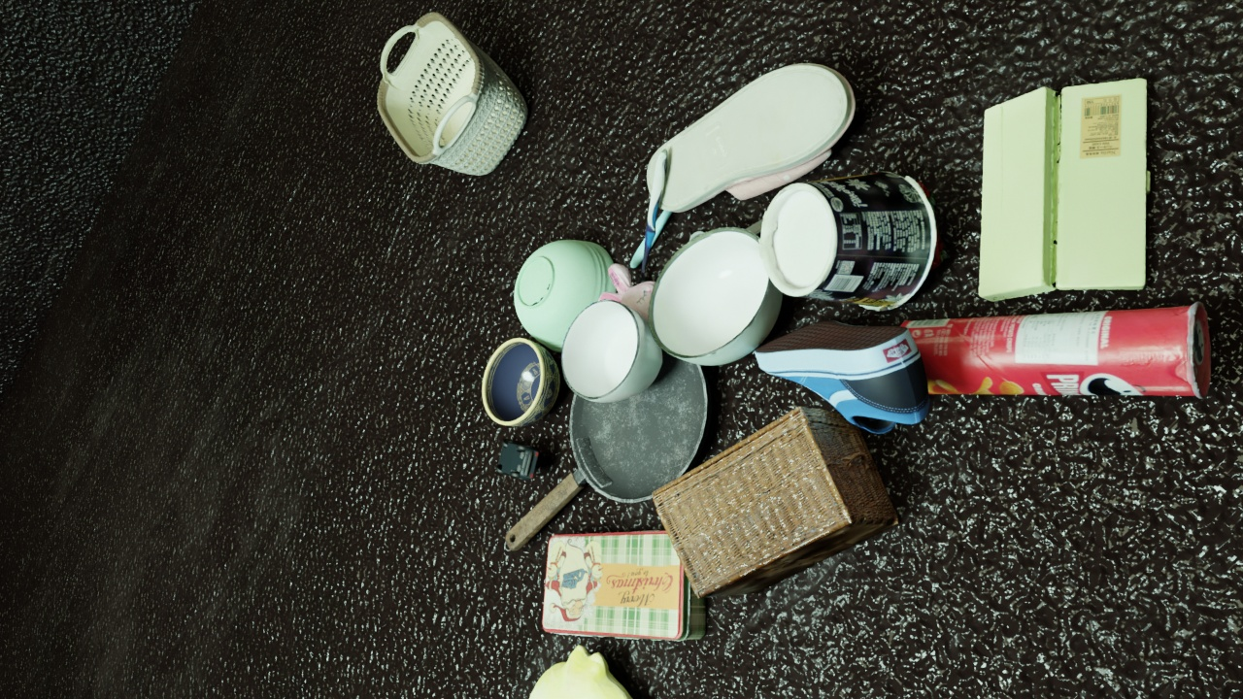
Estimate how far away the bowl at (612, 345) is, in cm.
100.7
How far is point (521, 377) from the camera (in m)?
1.12
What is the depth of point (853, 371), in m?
0.78
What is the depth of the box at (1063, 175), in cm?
77.5
